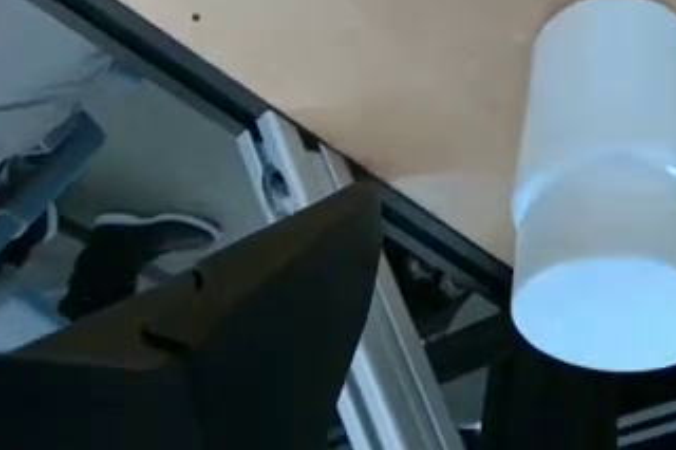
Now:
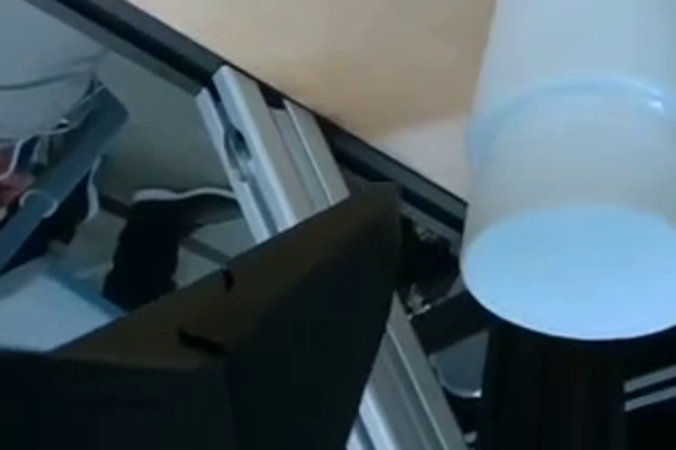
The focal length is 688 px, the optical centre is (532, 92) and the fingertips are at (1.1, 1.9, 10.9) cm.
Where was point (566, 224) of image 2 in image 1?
[599, 272]
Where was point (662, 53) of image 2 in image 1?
out of view
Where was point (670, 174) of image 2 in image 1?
out of view
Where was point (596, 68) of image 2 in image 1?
[624, 139]
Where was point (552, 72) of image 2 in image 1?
[585, 144]
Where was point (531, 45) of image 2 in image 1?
[568, 116]
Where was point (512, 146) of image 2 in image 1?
[552, 208]
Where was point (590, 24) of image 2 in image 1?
[618, 100]
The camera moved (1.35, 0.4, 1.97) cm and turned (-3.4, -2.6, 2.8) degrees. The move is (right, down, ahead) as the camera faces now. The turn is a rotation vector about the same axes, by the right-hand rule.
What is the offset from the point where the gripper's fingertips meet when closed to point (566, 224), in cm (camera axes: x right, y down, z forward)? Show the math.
Same point in image 1: (599, 272)
Lens distortion: small
With the camera's turn undone = (599, 272) rotated by (3.4, 2.6, -2.8) degrees = (637, 226)
Parallax in x = 637 − 566 = 71 px
Pixels from centre = 637 − 532 = 105 px
Depth = (focal length × move right − pixels from centre × move ahead) / parallax = (688 × 1.35 − 105 × 1.97) / 71 = (928.8 − 206.85) / 71 = 721.95 / 71 = 10.2 cm
Right of the camera = (x − centre x) × depth / focal length = (566 − 532) × 10.2 / 688 = 0.5 cm
Down from the camera = (y − centre y) × depth / focal length = (224 − 92) × 10.2 / 688 = 2.0 cm
Offset = (right, down, depth) − fingertips = (0.5, 2.0, 10.2) − (1.1, 1.9, 10.9) = (-0.6, 0.1, -0.7) cm
Between the fingers? yes
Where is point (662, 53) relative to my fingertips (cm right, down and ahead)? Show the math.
Same point in image 1: out of view, so can't triangulate
Estimated depth ≈ 11.4 cm
Right of the camera = (x − centre x) × depth / focal length = (662 − 532) × 11.4 / 688 = 2.2 cm
Down from the camera = (y − centre y) × depth / focal length = (53 − 92) × 11.4 / 688 = -0.6 cm
Offset = (right, down, depth) − fingertips = (2.2, -0.6, 11.4) − (1.1, 1.9, 10.9) = (1.1, -2.5, 0.5) cm
Between the fingers? no
